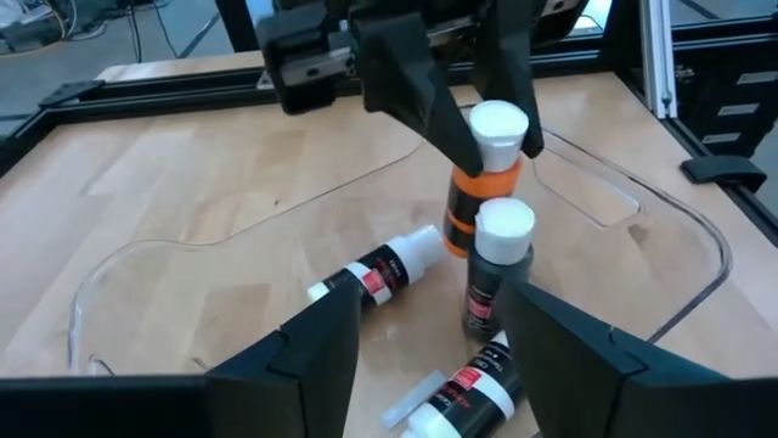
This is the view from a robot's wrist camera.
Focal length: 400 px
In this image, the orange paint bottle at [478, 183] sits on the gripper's right.
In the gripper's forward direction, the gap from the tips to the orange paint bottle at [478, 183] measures 0.086 meters.
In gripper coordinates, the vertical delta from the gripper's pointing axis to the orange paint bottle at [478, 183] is 0.009 meters up.
